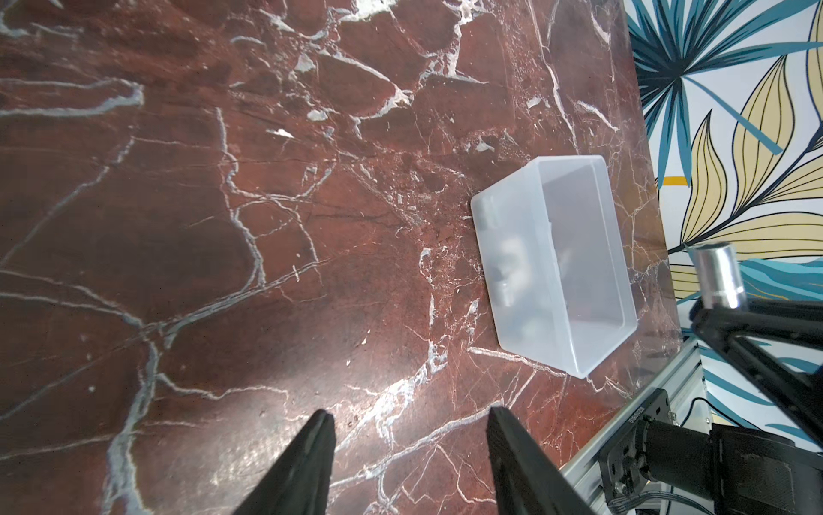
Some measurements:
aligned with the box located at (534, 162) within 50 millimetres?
nope

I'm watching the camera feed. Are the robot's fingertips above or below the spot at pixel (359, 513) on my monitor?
above

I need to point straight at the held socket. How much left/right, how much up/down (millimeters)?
right 169 millimetres, up 8 millimetres

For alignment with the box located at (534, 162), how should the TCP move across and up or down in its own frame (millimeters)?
right 84 millimetres, up 54 millimetres

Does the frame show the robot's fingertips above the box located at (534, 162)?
nope

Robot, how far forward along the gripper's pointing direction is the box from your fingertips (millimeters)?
about 136 millimetres

